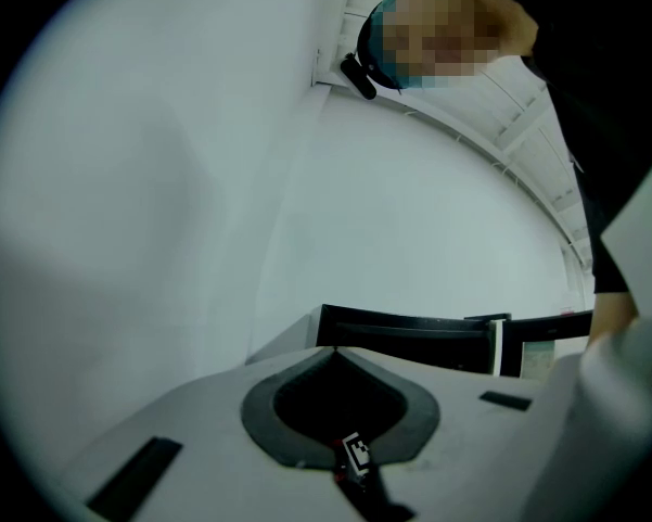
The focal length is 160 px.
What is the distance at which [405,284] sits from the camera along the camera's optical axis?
67.8cm

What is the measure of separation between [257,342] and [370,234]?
2.065 feet

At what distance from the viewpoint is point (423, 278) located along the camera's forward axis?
27.57 inches

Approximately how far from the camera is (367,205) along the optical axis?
740mm

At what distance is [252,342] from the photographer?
0.529 meters

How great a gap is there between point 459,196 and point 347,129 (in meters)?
0.864

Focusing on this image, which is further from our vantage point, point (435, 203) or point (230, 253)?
point (435, 203)

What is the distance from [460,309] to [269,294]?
934 millimetres

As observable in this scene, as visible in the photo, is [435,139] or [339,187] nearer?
[339,187]

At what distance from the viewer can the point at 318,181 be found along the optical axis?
73.4cm

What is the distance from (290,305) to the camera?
58.3 centimetres

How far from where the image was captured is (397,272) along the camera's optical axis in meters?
0.685

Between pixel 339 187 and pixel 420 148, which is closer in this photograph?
pixel 339 187

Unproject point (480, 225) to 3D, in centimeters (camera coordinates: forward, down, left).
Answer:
(85.8, -25.3, -105.7)

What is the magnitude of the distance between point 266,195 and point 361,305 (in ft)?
1.990

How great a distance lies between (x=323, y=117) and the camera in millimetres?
864

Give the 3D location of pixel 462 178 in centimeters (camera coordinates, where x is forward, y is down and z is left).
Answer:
(94.8, -63.9, -103.7)

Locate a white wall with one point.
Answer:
(177, 204)
